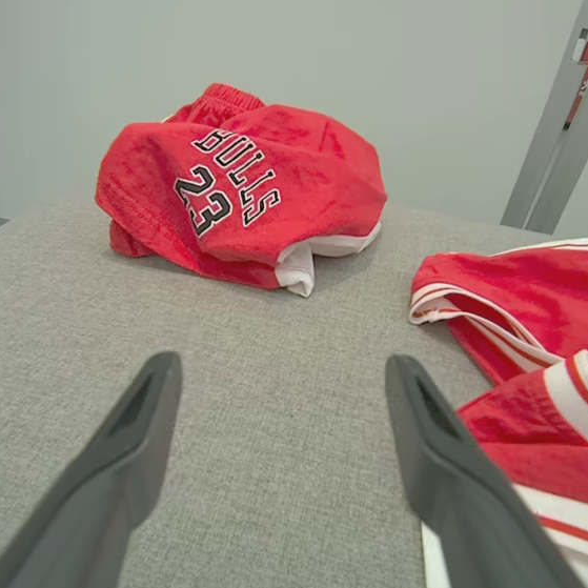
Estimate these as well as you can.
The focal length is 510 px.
Question: What is the length of the garment at <241, 184> at its widest or tallest, whichever is longer, in meters?
Answer: 0.170 m.

